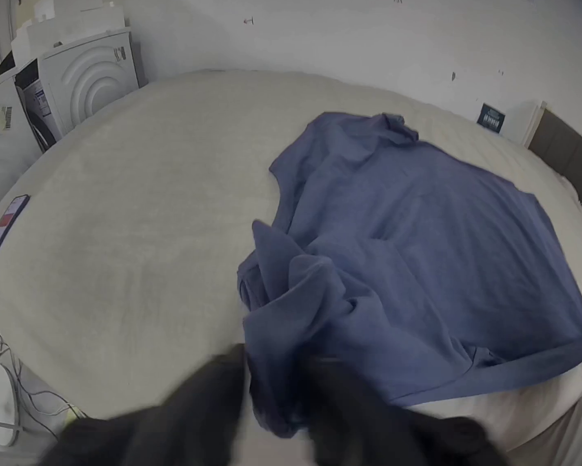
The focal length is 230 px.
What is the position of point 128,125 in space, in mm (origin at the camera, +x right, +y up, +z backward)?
(-390, 275, -439)

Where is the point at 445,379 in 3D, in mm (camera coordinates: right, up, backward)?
(132, -117, -140)

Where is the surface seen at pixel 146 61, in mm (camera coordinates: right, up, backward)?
(-772, 988, -901)

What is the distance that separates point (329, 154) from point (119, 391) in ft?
1.19

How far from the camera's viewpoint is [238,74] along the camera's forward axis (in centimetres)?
78.2

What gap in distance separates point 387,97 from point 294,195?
0.74m

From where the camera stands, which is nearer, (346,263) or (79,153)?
(346,263)

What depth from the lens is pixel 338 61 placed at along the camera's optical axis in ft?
2.87

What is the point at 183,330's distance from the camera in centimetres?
16.6

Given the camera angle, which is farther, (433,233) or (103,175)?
(103,175)

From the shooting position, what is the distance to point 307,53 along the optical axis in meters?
0.87

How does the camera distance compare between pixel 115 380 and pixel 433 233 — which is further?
pixel 433 233

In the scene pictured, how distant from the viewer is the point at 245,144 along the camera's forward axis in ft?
1.18

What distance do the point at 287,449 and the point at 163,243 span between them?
8.79 inches

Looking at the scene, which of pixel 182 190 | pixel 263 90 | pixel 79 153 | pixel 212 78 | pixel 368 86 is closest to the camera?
pixel 182 190

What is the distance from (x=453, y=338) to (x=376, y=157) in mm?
280

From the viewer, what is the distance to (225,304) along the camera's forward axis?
0.18 meters

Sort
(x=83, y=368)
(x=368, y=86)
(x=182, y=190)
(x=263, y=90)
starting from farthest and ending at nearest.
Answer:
(x=368, y=86) → (x=263, y=90) → (x=182, y=190) → (x=83, y=368)

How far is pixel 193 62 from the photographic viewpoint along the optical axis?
923mm

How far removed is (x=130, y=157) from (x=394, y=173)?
441 mm

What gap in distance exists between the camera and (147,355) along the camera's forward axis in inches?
5.76

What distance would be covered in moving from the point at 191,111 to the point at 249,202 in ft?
1.24

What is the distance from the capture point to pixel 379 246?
217 mm
